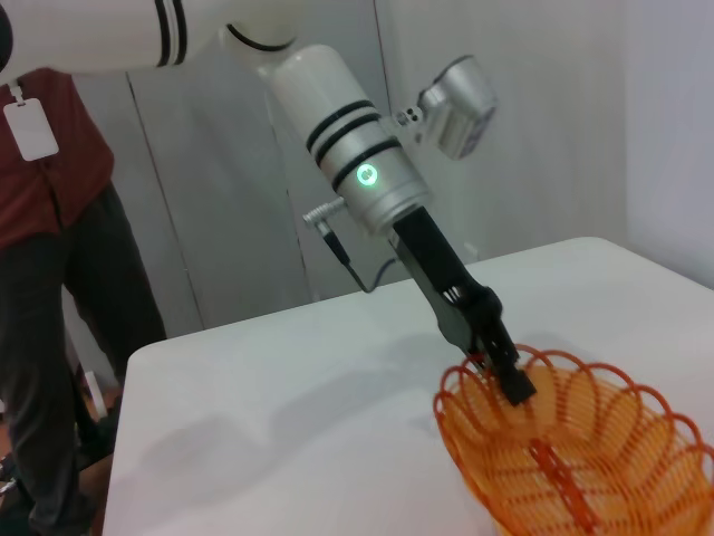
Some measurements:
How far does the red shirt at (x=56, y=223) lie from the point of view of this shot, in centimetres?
124.6 cm from the camera.
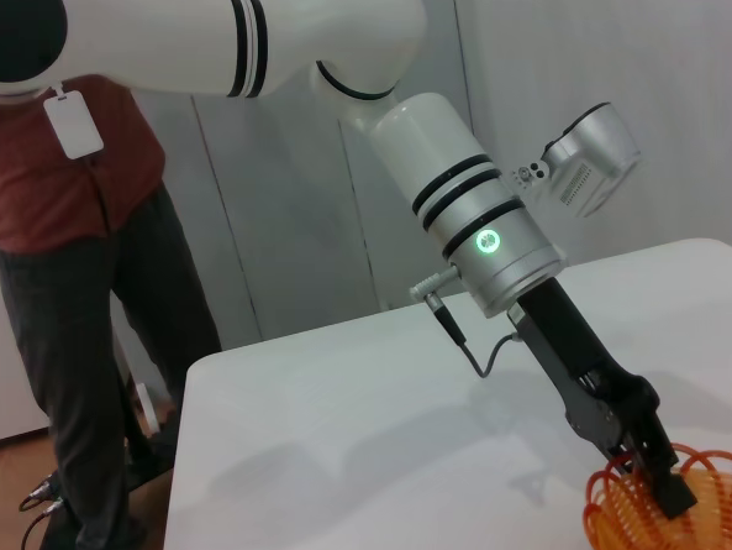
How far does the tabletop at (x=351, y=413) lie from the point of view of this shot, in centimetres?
64.1 cm from the camera.
